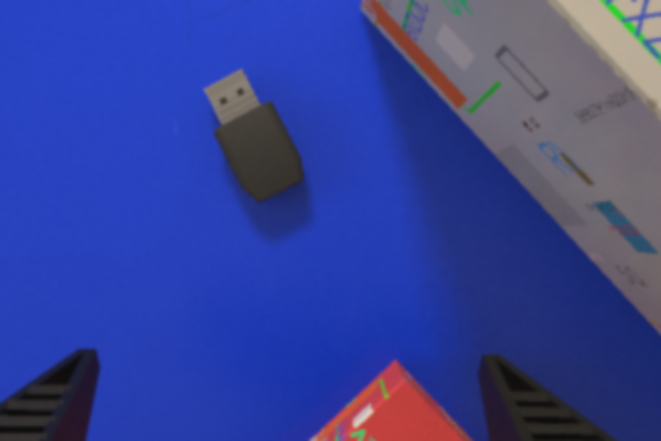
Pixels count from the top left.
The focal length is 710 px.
Q: Sideways move to line up with the plug located at (253,138), please. Roughly is fine.
A: Left: 11 millimetres.
Q: How big is the gap between the gripper tips and pixel (17,338)?
A. 57 millimetres
B. 121 millimetres
A: B.
Q: Which way, and how far, should the hand shift sideways to be centered on pixel (319,426)? Roughly is fine.
A: Right: 8 millimetres.
Q: Does the TCP fall short of pixel (319,426) after 80 millimetres along its heading?
A. Yes
B. No
A: B.
Q: What depth does the camera see the plug located at (253,138) at?
A. 125 millimetres
B. 191 millimetres
A: B.
